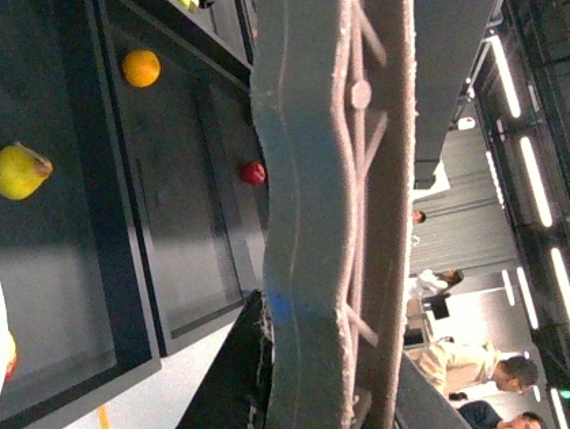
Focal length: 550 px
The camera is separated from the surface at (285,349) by 2.6 inches.
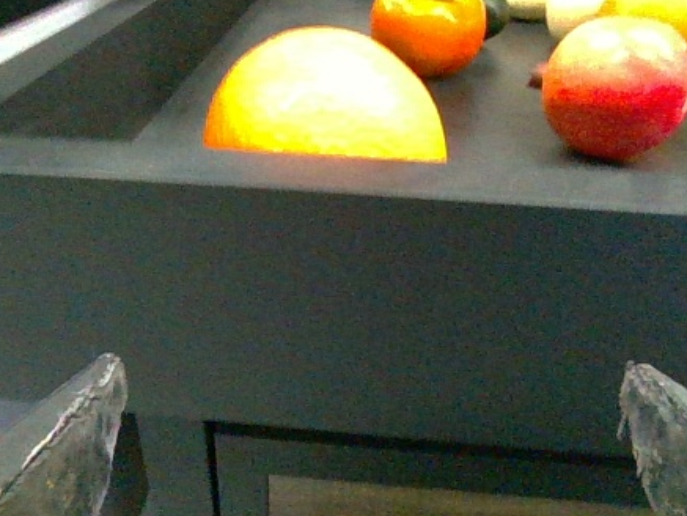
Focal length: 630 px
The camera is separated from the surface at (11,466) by 2.8 inches.
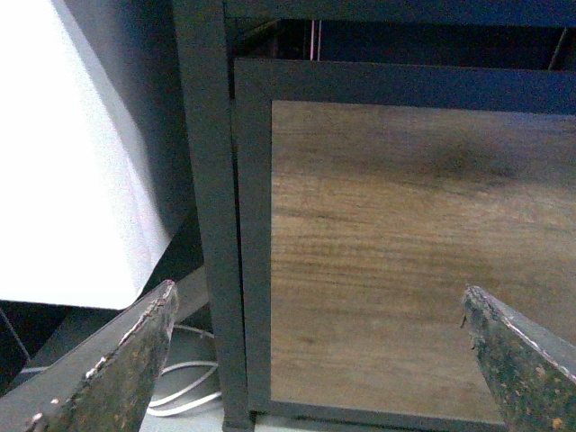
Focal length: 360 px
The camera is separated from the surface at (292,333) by 16.1 inches.
